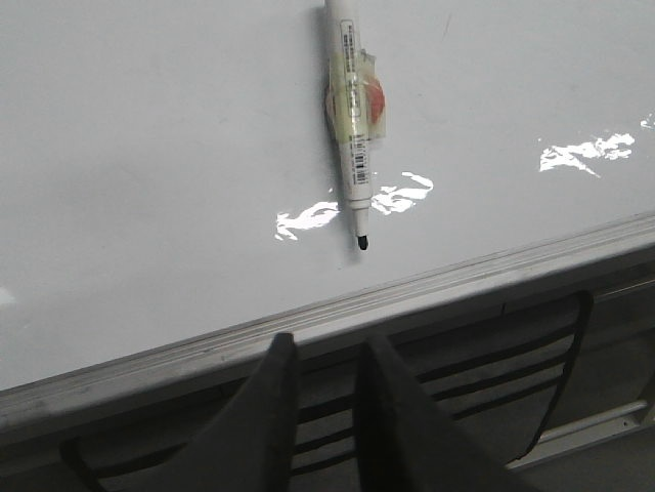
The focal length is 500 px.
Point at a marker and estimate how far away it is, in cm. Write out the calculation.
Pixel: (349, 97)
Opposite edges: (334, 126), (369, 122)
Size in pixels = √((369 − 334)² + (126 − 122)²) = 35 px
Actual size ≈ 1.7 cm
Depth = focal length × actual size / size in pixels = 500 × 1.7 / 35 = 24.3 cm
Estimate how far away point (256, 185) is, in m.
0.259
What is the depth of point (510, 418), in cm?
49.0
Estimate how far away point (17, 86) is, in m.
0.237
